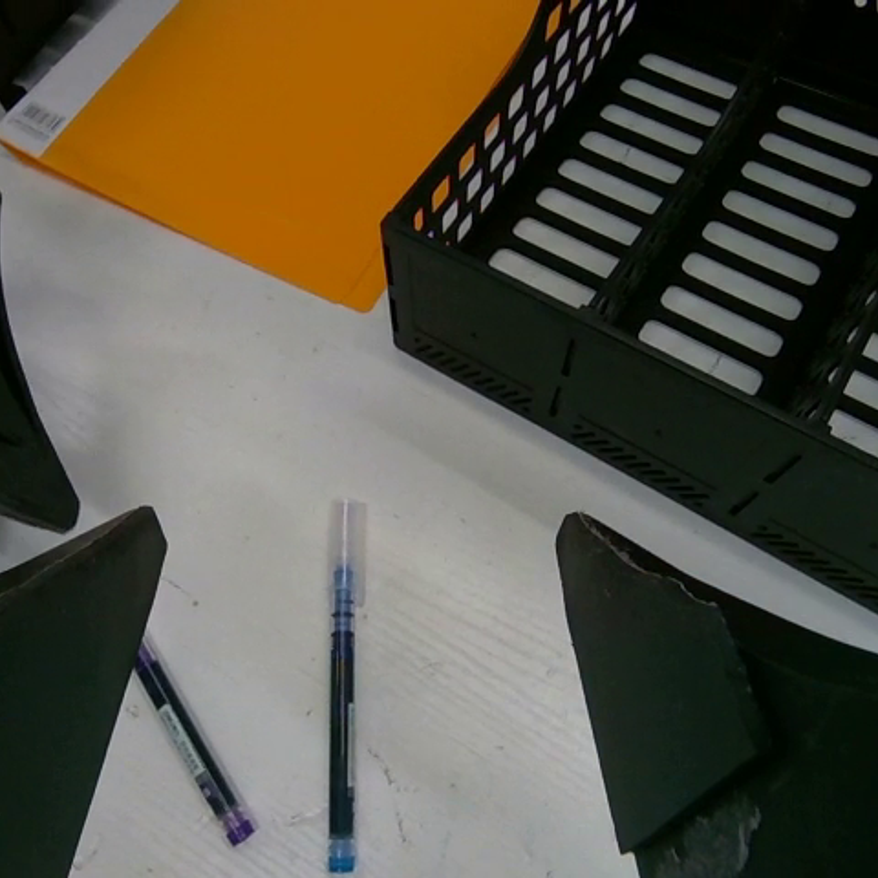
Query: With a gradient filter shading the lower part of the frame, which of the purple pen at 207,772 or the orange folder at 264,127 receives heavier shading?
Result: the purple pen
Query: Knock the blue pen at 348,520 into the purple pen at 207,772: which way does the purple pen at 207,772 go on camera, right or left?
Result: left
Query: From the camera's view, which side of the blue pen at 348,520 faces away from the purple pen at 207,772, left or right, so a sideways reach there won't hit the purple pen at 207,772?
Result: right
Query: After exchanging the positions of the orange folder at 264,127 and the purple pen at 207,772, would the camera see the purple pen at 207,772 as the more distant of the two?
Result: yes
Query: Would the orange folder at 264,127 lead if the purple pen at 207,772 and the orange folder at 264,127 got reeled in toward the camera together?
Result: no
